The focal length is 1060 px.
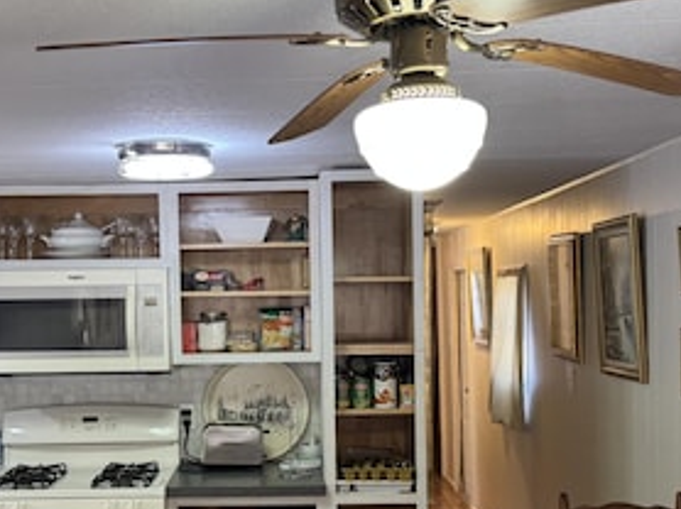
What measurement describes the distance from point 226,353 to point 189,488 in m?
0.61

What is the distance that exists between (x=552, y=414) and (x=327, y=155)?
7.48 feet

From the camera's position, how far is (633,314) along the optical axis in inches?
164

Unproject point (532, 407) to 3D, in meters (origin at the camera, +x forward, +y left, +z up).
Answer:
(5.97, -1.07, -0.86)

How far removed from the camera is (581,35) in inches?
85.4

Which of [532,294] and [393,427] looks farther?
[532,294]

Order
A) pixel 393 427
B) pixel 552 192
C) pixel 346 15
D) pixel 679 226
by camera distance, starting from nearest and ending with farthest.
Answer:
1. pixel 346 15
2. pixel 679 226
3. pixel 393 427
4. pixel 552 192

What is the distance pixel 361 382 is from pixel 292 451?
1.62 feet

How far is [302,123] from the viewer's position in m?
1.97

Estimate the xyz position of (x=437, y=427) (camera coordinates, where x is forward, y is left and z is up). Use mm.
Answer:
(9547, -869, -1565)

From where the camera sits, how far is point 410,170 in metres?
1.54

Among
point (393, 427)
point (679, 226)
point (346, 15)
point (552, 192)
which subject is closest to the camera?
point (346, 15)

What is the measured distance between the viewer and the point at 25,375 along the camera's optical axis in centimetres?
453

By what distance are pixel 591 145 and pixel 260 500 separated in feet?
5.84

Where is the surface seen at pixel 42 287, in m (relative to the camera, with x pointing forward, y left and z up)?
(4.21, 1.20, -0.13)

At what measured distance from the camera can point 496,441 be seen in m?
7.09

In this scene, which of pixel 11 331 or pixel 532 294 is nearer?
pixel 11 331

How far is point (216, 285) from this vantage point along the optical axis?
442 centimetres

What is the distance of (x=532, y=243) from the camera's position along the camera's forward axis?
6.03m

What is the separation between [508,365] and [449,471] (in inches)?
120

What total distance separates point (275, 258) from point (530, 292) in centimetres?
203

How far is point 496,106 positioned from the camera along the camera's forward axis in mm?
2924
